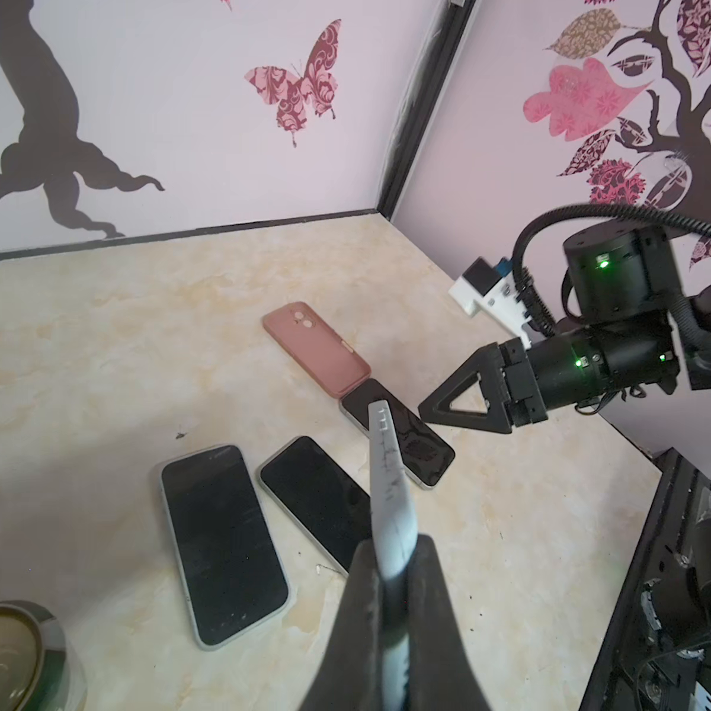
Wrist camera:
To centre the black-screened phone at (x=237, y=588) in the photo, should the black-screened phone be slid right or left, as seen from the camera? right
Which side edge of the image, left or right, would the black-screened phone reach first if pushed sideways along the shortest route out? left
